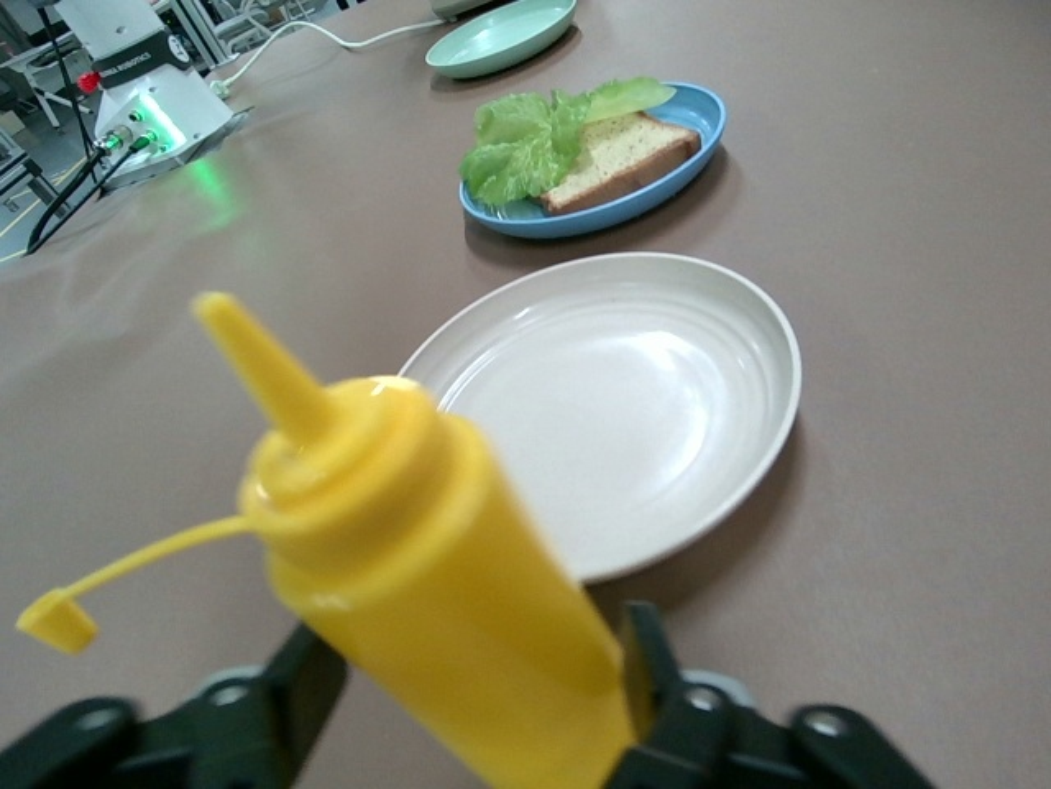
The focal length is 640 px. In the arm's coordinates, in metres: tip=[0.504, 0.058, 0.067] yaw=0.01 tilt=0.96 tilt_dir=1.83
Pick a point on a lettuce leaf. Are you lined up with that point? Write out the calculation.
Lettuce leaf: at (527, 135)
Where the gripper would land if lowered vertically: (487, 628)
Offset right in the image ≈ 0.001 m
Offset up in the image ≈ 0.416 m
Image right, in the arm's axes = (cos(yaw), sin(yaw)) = (cos(0.01), sin(0.01)) = (1.000, 0.010)
Image up, in the arm's axes = (-sin(yaw), cos(yaw)) = (-0.010, 1.000)
Move = offset right × image right + offset up × image up = 0.001 × (1.000, 0.010) + 0.416 × (-0.010, 1.000) = (-0.003, 0.416) m
New position = tip + move = (0.504, 0.058) + (-0.003, 0.416) = (0.501, 0.474) m
Distance to move = √((-0.003)² + 0.416²) = 0.416 m
Lined up (within 0.02 m)? 0.416 ≥ 0.02, so no
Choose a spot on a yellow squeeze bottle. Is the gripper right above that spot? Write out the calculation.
Yellow squeeze bottle: at (406, 551)
Where the gripper would land if lowered vertically: (487, 628)
Offset right in the image ≈ 0.013 m, after correcting for the viewing angle (in raw pixels, the point is left of the landing spot)
Offset up in the image ≈ -0.019 m, after correcting for the viewing angle (in raw pixels, the point is above the landing spot)
Image right, in the arm's axes = (cos(yaw), sin(yaw)) = (cos(0.01), sin(0.01)) = (1.000, 0.010)
Image up, in the arm's axes = (-sin(yaw), cos(yaw)) = (-0.010, 1.000)
Move = offset right × image right + offset up × image up = 0.013 × (1.000, 0.010) + (-0.019) × (-0.010, 1.000) = (0.013, -0.019) m
New position = tip + move = (0.504, 0.058) + (0.013, -0.019) = (0.517, 0.039) m
Distance to move = √(0.013² + (-0.019)²) = 0.023 m
Lined up (within 0.02 m)? 0.023 ≥ 0.02, so no
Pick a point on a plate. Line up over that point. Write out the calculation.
Plate: at (629, 385)
Where the gripper would land if lowered vertically: (487, 628)
Offset right in the image ≈ 0.040 m
Offset up in the image ≈ 0.149 m
Image right, in the arm's axes = (cos(yaw), sin(yaw)) = (cos(0.01), sin(0.01)) = (1.000, 0.010)
Image up, in the arm's axes = (-sin(yaw), cos(yaw)) = (-0.010, 1.000)
Move = offset right × image right + offset up × image up = 0.040 × (1.000, 0.010) + 0.149 × (-0.010, 1.000) = (0.039, 0.149) m
New position = tip + move = (0.504, 0.058) + (0.039, 0.149) = (0.543, 0.207) m
Distance to move = √(0.039² + 0.149²) = 0.154 m
Lined up to begin with (within 0.02 m)? 0.154 ≥ 0.02, so no
